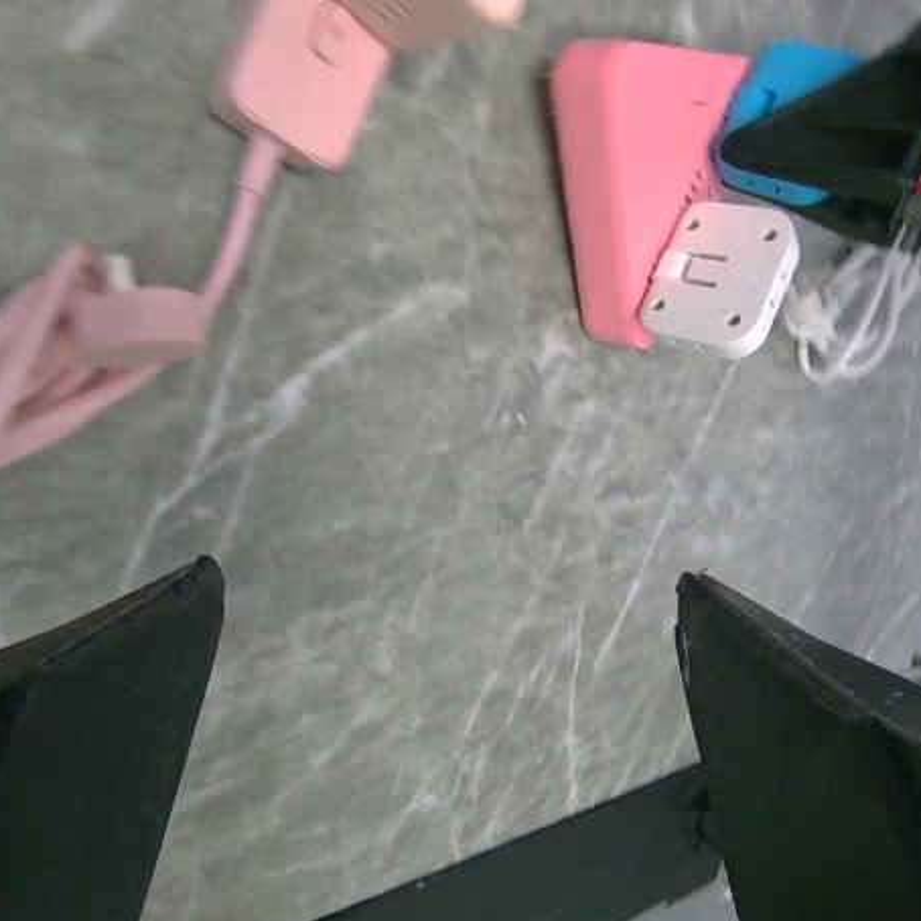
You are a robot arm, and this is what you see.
Am I to the right of the pink socket strip @ (67, 345), meaning I should slide left?

Yes.

Work out how far left or right the white plug @ (727, 268) is from the claw. [metres]

0.111 right

What forward advance puts the fingertips level with the pink socket strip @ (67, 345) in metres?

0.093

How far does the arm still need to advance before the fingertips are even with the white plug @ (727, 268) in metres?

0.212

